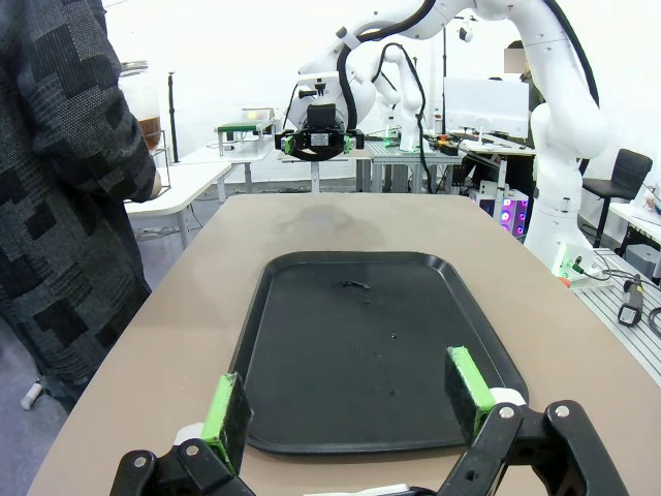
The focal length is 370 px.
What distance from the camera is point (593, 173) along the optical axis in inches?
110.96

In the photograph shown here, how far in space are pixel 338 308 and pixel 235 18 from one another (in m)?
3.48

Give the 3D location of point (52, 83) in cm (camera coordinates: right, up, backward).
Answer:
(-30.0, 18.4, -29.0)

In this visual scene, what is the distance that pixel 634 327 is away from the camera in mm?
580

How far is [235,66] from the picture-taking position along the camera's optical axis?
3.14 metres

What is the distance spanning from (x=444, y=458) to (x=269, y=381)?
170 millimetres

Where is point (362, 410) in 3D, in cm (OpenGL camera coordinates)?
(2.6, -13.3, -29.9)

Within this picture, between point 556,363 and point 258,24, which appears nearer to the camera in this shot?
point 556,363

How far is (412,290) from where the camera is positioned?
18.73 inches

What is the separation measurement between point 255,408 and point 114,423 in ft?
0.43

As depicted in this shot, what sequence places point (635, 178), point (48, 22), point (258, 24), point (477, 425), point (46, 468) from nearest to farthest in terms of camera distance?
point (477, 425) < point (46, 468) < point (48, 22) < point (635, 178) < point (258, 24)

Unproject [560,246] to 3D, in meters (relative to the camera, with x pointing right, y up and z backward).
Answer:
(0.514, 0.017, -0.733)

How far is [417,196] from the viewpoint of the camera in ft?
2.78

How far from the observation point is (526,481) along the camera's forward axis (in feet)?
0.71

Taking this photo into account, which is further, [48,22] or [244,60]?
[244,60]

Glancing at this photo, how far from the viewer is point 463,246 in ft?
2.00

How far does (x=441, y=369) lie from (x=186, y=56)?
3.67 metres

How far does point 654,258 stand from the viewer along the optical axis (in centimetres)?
146.4

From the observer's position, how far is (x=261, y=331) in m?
0.40

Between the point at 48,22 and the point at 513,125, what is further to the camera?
the point at 513,125

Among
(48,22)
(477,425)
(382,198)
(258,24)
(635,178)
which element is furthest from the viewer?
(258,24)

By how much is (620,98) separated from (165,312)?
3.52 meters

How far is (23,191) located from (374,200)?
667 millimetres
